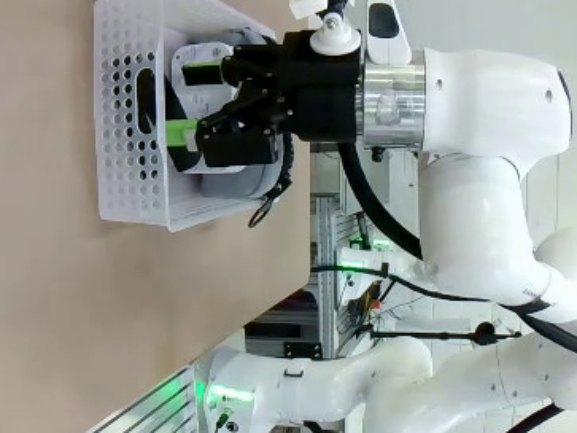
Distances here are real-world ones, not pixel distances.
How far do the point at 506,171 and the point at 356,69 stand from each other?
152 mm

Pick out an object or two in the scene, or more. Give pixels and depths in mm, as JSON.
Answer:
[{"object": "basket", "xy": [132, 109], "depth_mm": 460}]

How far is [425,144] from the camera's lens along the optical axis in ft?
1.525

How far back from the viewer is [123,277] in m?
0.518

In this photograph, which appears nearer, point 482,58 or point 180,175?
point 482,58

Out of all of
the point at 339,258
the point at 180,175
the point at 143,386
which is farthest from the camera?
the point at 339,258

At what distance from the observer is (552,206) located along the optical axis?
126.19 inches

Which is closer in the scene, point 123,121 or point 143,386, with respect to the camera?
point 123,121

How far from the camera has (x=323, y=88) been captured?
1.483 feet

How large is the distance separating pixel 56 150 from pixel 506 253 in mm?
375

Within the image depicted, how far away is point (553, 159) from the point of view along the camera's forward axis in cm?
316.8

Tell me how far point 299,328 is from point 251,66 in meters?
2.123

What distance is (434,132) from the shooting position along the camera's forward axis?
1.486ft

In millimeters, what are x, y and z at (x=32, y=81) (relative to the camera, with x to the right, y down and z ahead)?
(-190, -105, 397)

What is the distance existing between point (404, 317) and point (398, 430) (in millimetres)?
2507

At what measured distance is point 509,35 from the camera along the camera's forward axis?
3.154 m

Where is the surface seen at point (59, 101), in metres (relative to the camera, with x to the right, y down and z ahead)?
(-0.181, -0.095, 0.430)

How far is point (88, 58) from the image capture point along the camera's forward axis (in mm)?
462
